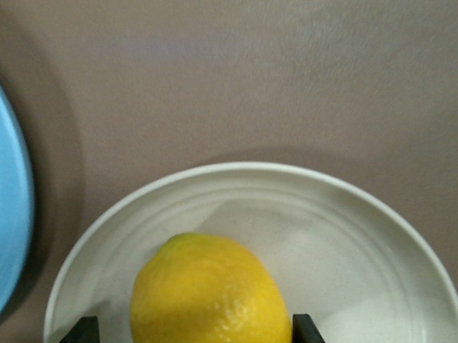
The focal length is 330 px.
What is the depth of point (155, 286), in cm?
13.0
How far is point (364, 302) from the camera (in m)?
0.157
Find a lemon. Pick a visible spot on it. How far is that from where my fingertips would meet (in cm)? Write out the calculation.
Where the fingertips would meet: at (197, 319), depth ≈ 16.4 cm
Lemon: at (212, 328), depth ≈ 12.0 cm
Forward = object depth - fingertip depth = 12.0 - 16.4 = -4.4 cm
Right of the fingertips ≈ 0.8 cm
Down from the fingertips ≈ -1.3 cm
Straight-line distance = √(forward² + right² + down²) = √((-4.4)² + 0.8² + (-1.3)²) = 4.7 cm
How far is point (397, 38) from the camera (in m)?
0.144
